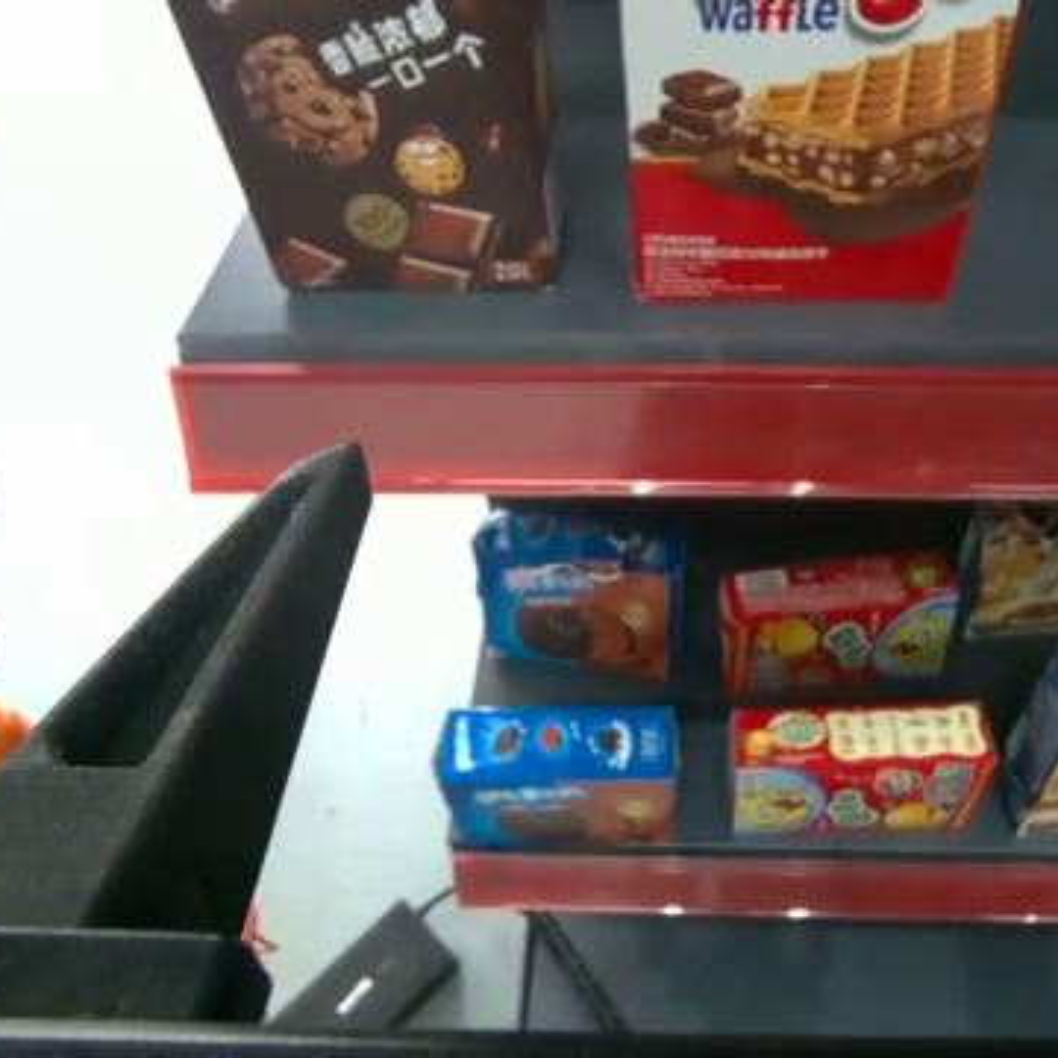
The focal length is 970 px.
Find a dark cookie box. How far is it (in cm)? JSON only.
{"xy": [380, 98], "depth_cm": 24.5}
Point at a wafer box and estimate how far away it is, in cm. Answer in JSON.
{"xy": [812, 104], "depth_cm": 23.6}
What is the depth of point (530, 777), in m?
0.54
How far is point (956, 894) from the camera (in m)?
0.58
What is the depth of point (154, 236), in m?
1.67
